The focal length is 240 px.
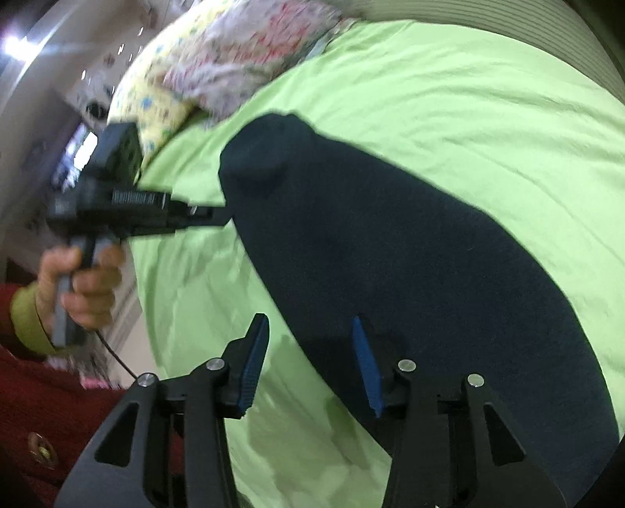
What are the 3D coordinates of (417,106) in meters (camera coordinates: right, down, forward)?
(0.116, -0.164, 0.204)

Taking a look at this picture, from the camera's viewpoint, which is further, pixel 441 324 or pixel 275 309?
pixel 275 309

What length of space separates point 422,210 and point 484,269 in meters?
0.059

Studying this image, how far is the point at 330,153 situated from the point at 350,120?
7.3 cm

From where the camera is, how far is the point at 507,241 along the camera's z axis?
0.398 ft

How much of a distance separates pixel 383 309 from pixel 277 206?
0.403 feet

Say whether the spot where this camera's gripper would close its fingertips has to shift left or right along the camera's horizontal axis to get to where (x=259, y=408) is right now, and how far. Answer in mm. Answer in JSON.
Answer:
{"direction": "left", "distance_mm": 38}

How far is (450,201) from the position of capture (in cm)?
14.9

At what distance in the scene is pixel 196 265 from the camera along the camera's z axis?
10.21 inches

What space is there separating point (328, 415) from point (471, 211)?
167 mm

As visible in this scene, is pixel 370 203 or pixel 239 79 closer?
pixel 370 203

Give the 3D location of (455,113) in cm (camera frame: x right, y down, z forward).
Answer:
(14.6, -14.7, 17.7)

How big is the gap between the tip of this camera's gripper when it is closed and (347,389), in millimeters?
48

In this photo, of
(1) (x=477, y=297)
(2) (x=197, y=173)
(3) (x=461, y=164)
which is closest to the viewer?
(1) (x=477, y=297)

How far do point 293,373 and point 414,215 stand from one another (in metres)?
0.136

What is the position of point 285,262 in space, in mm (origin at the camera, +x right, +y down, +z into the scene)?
(-19, 3, 184)

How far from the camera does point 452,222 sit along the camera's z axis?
141mm

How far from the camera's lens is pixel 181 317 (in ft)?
0.782

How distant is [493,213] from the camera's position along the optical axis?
0.140 m

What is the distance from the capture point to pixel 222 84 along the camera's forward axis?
0.371 m

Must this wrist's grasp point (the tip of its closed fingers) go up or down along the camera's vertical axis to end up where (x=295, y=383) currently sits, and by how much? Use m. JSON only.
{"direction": "down", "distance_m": 0.047}

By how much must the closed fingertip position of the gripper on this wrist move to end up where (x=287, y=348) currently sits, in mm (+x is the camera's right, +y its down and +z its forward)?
(-17, 26, 30)

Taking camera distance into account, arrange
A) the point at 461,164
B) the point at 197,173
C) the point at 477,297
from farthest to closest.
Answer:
the point at 197,173 → the point at 461,164 → the point at 477,297

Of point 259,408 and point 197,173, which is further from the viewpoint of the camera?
point 197,173

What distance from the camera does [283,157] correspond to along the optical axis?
0.215 metres

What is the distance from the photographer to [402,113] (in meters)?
0.210

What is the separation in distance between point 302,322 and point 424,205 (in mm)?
118
